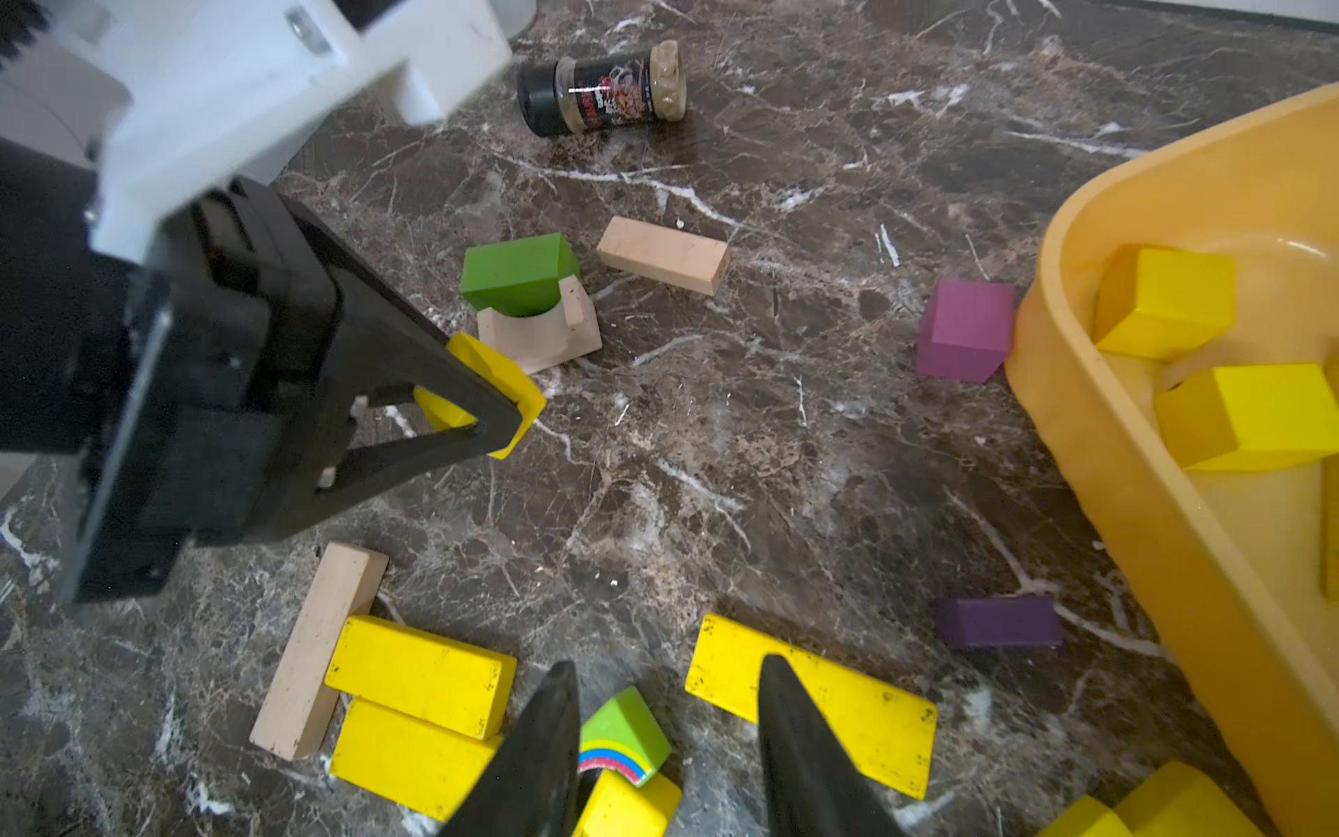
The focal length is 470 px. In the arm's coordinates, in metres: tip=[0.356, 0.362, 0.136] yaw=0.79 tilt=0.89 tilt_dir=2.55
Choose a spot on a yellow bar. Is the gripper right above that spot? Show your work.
Yellow bar: pixel (443, 681)
Spot straight below the gripper: (727, 656)
Error right in the image ~ -0.128 m
Error up in the image ~ -0.011 m
Image right, in the arm's axes = (cos(yaw), sin(yaw)) = (cos(0.79), sin(0.79)) = (0.704, 0.710)
Image up, in the arm's axes = (-sin(yaw), cos(yaw)) = (-0.710, 0.704)
Move = error right * image right + error up * image up = -0.128 * (0.704, 0.710) + (-0.011) * (-0.710, 0.704) = (-0.082, -0.099) m
Target = tip + move = (0.356, 0.362) + (-0.082, -0.099) = (0.274, 0.263) m
Length of the move = sqrt((-0.082)**2 + (-0.099)**2) = 0.129 m
Lined up (within 0.02 m)? 0.129 >= 0.02, so no
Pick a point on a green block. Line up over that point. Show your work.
Green block: pixel (513, 274)
Spot straight below the gripper: (727, 656)
Error right in the image ~ -0.109 m
Error up in the image ~ 0.179 m
Image right, in the arm's axes = (cos(yaw), sin(yaw)) = (cos(0.79), sin(0.79)) = (0.704, 0.710)
Image up, in the arm's axes = (-sin(yaw), cos(yaw)) = (-0.710, 0.704)
Move = error right * image right + error up * image up = -0.109 * (0.704, 0.710) + 0.179 * (-0.710, 0.704) = (-0.204, 0.049) m
Target = tip + move = (0.356, 0.362) + (-0.204, 0.049) = (0.152, 0.411) m
Length of the move = sqrt((-0.204)**2 + 0.049**2) = 0.210 m
Lined up to begin with (within 0.02 m)? 0.210 >= 0.02, so no
